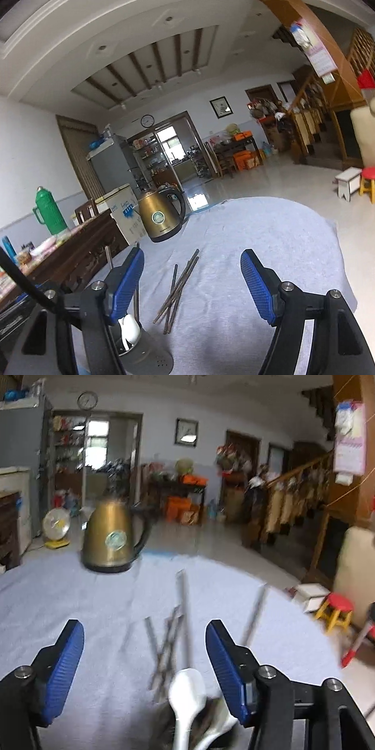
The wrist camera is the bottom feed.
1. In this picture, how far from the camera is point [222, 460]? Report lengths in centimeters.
498.4 cm
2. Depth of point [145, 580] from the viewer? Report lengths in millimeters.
660 mm
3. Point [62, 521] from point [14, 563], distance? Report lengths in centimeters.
178.3 cm
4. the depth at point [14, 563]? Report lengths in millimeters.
797 mm
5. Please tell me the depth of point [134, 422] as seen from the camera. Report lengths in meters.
4.173 m
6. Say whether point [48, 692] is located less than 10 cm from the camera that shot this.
yes
